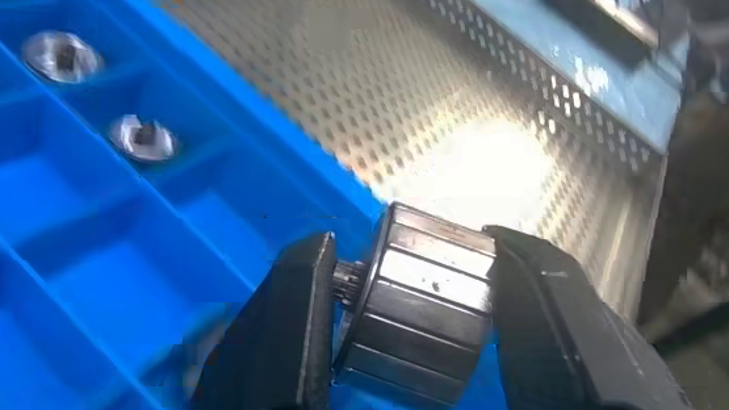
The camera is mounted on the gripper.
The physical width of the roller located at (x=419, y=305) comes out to 2.8 centimetres.
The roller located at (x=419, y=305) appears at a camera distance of 8.7 centimetres.
